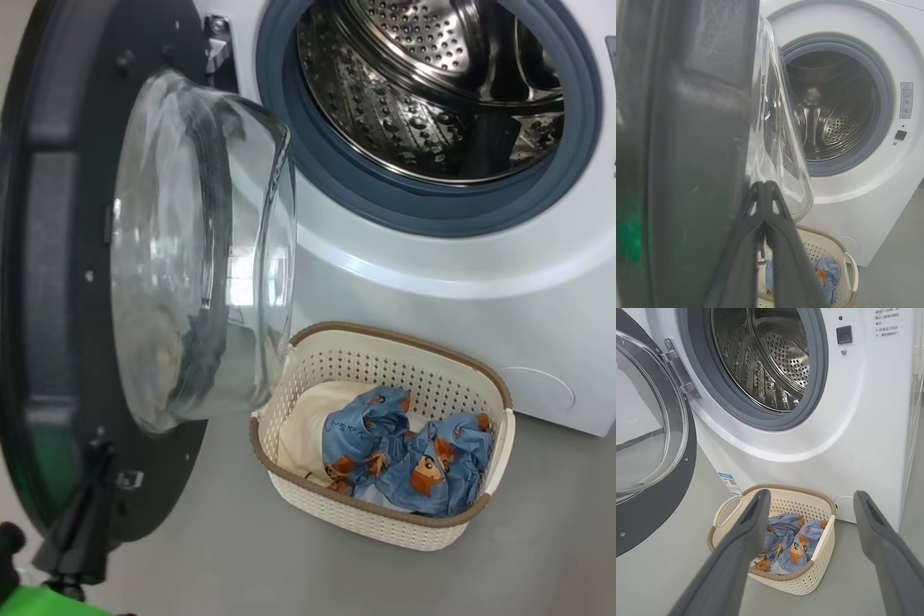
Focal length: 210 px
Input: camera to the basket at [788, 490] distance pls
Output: roughly 571 mm
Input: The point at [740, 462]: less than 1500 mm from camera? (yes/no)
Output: yes
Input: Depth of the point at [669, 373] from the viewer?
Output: roughly 495 mm
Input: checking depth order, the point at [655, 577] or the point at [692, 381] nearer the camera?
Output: the point at [692, 381]
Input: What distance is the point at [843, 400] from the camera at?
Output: roughly 349 mm
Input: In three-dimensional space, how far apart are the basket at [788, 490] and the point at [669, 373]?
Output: roughly 386 mm
